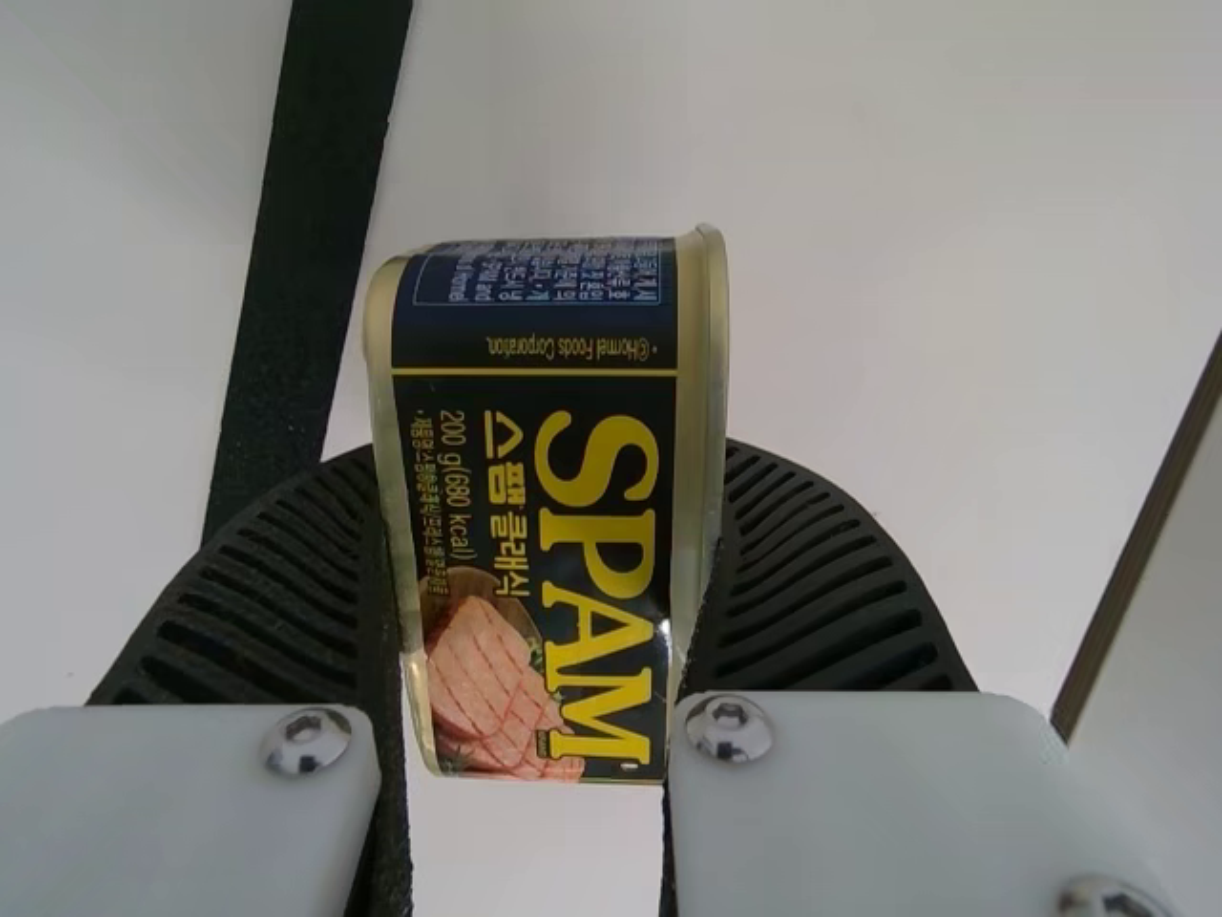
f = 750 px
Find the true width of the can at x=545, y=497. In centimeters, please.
4.5

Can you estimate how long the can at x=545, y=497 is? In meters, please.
0.079

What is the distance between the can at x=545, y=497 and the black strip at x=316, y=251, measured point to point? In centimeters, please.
11.7

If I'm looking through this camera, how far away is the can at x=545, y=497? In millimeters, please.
97

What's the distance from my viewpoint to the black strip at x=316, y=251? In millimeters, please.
179

